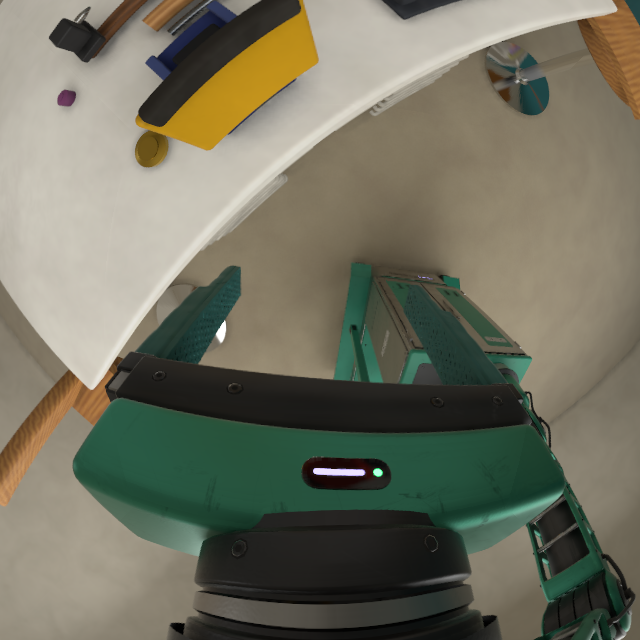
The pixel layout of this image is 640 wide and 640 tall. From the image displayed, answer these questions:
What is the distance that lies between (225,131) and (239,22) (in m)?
0.141

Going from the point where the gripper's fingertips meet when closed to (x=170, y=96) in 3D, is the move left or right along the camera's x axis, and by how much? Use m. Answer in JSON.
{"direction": "left", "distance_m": 0.105}

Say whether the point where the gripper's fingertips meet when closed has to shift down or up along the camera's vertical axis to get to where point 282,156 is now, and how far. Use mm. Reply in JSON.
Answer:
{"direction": "up", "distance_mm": 187}

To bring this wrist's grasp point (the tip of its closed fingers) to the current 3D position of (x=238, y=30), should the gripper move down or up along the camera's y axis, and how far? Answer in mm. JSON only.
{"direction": "up", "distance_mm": 163}

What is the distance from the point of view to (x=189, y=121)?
0.175m

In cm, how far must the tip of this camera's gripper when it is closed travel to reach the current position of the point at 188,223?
26.5

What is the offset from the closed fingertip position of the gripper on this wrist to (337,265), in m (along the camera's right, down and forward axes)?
(0.080, -0.236, 1.087)

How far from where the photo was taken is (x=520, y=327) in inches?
57.30

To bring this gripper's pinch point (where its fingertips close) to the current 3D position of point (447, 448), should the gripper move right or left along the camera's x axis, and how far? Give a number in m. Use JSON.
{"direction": "right", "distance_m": 0.028}

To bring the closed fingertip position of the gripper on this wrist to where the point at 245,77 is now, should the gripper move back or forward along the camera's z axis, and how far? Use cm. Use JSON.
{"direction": "back", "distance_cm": 4.1}

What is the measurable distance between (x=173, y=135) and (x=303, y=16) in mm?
150

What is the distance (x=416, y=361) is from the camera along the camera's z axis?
60.4 cm

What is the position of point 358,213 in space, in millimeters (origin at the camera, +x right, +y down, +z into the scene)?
(174, -481, 1174)

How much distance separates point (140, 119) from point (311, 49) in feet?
0.552

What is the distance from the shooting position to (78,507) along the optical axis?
4.318ft

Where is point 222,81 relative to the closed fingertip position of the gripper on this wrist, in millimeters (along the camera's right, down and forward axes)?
(-83, -169, -53)

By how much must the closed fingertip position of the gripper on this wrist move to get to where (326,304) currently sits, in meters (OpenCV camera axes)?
(0.029, -0.055, 1.185)

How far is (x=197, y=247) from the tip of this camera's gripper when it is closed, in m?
0.268

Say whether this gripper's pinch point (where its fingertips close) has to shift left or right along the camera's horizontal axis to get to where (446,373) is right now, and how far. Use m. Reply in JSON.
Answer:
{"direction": "right", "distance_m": 0.063}

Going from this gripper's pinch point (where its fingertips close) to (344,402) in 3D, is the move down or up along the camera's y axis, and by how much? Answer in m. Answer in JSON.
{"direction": "down", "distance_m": 0.046}
